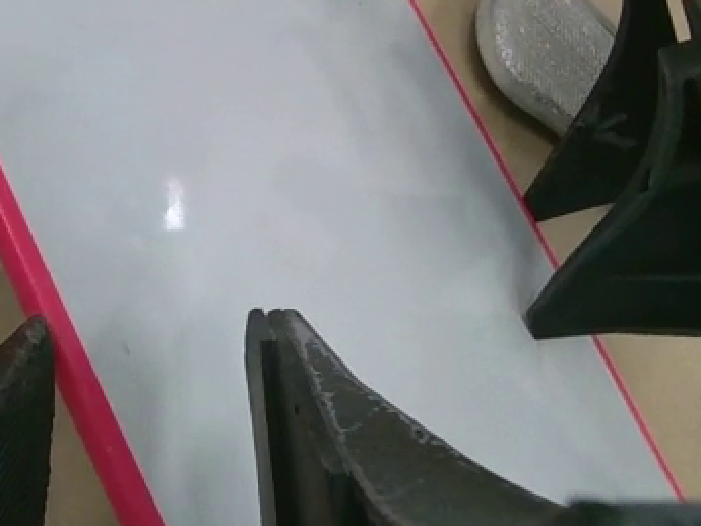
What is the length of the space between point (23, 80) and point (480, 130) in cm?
27.8

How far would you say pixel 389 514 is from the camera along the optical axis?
75mm

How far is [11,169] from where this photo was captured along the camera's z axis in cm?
14.8

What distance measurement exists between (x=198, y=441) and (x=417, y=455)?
3.12 inches

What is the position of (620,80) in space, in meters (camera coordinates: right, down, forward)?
(0.110, -0.077, 0.376)

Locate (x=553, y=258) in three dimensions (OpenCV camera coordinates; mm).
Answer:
(88, -3, 408)

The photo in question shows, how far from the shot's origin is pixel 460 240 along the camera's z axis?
306 mm

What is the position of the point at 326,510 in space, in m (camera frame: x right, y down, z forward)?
(-0.002, 0.021, 0.078)

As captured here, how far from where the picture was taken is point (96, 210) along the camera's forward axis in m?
0.16

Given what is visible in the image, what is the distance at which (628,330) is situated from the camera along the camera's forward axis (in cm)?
33.4

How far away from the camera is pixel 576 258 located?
328mm

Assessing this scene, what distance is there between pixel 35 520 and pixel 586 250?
0.835ft

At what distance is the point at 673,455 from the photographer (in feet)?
1.38

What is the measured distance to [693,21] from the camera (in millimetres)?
289

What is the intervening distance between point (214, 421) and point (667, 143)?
186mm

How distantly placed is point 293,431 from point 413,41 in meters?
0.30

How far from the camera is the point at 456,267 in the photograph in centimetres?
29.3

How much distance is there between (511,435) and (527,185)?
6.71 inches
